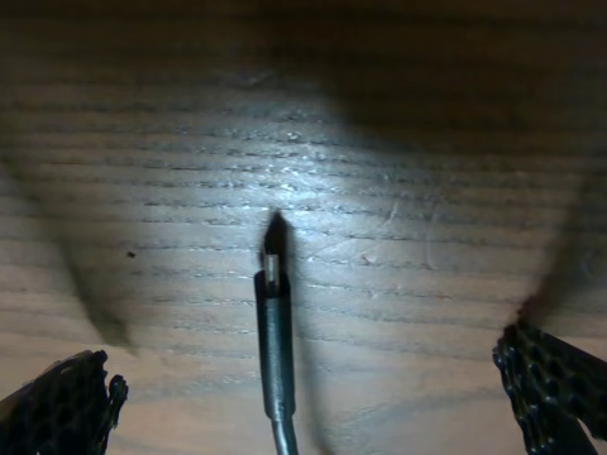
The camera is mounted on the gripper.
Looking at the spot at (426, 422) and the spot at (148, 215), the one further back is the spot at (426, 422).
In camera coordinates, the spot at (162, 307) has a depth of 8.9 cm.
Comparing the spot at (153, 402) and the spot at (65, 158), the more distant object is the spot at (153, 402).
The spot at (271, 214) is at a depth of 7.2 cm.
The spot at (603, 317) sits 8.9 cm from the camera.
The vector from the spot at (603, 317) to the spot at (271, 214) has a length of 7.5 cm.
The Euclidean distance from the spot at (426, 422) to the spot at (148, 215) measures 10.2 cm.
